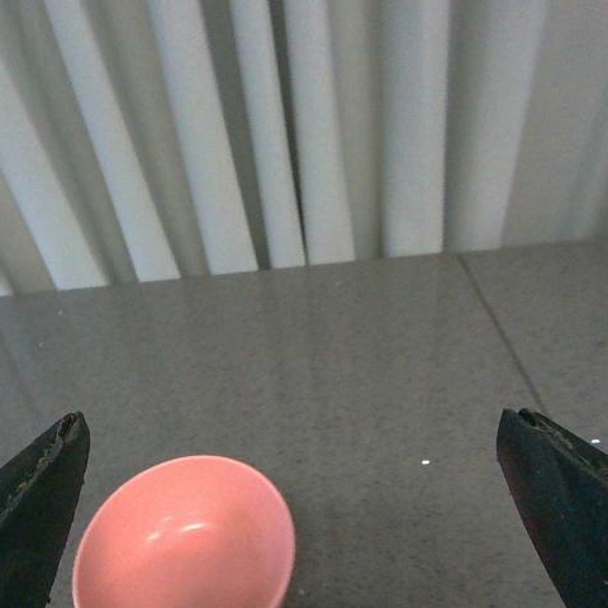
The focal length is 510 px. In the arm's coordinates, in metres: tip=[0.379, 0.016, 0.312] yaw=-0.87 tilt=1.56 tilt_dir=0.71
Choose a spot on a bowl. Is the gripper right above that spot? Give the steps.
Bowl: at (185, 533)
Where the gripper would land: below the picture
Offset right in the picture ≈ -0.091 m
Offset up in the picture ≈ 0.158 m
Picture right, in the arm's axes = (cos(yaw), sin(yaw)) = (cos(-0.87), sin(-0.87)) = (0.645, -0.764)
Picture up, in the arm's axes = (-sin(yaw), cos(yaw)) = (0.764, 0.645)
Move = offset right × picture right + offset up × picture up = -0.091 × (0.645, -0.764) + 0.158 × (0.764, 0.645) = (0.062, 0.171) m
Target = tip + move = (0.379, 0.016) + (0.062, 0.171) = (0.441, 0.187) m
Distance to move = √(0.062² + 0.171²) = 0.182 m
Lined up (within 0.02 m)? 0.182 ≥ 0.02, so no
